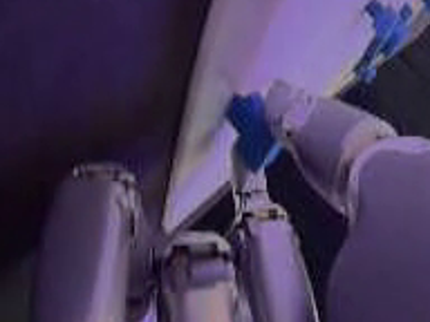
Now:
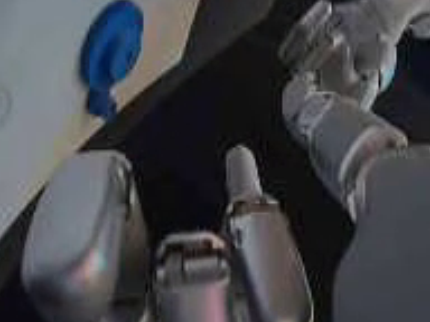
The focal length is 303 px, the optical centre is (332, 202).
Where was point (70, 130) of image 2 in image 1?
[338, 80]
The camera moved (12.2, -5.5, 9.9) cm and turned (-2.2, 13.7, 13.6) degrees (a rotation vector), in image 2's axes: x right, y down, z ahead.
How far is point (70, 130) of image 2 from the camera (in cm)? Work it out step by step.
Same point in image 1: (338, 80)
Lens distortion: too large to triangulate
Depth by eye ≈ 18.7 cm
